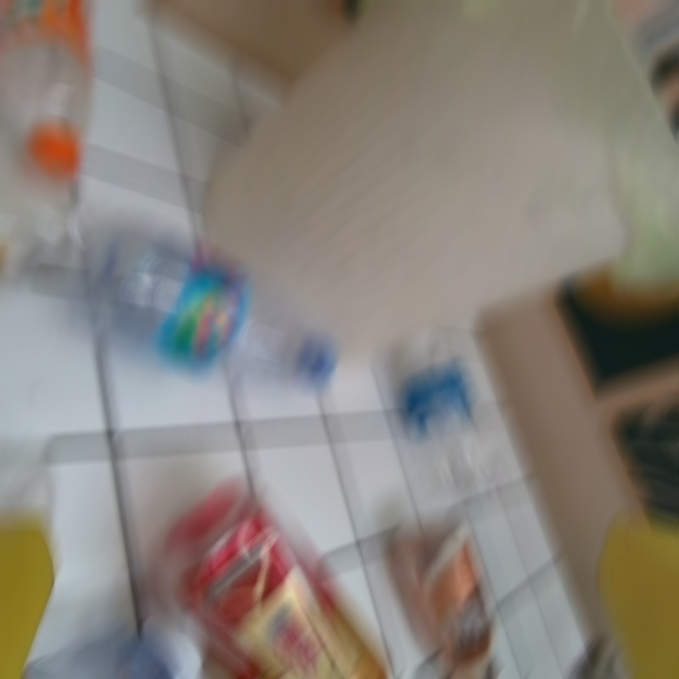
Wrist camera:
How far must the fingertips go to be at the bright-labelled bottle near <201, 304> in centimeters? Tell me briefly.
roughly 23.6 cm
